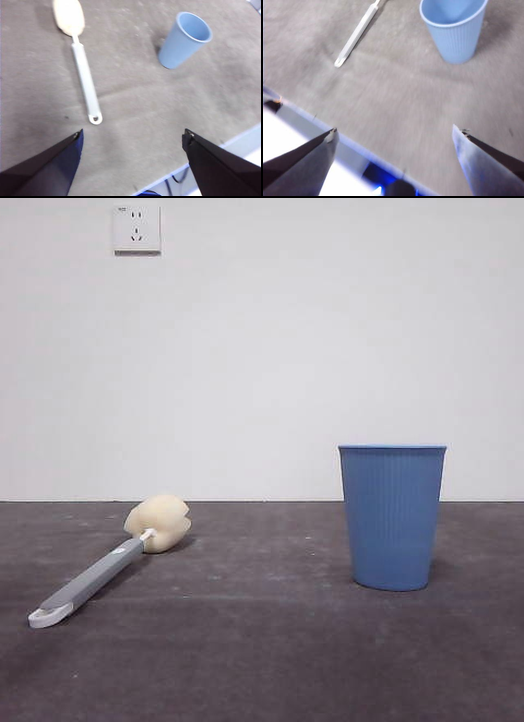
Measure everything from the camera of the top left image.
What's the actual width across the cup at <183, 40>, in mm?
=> 72
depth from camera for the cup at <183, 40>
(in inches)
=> 13.9
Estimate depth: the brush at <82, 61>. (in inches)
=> 13.6
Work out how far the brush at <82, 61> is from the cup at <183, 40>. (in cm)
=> 19.5
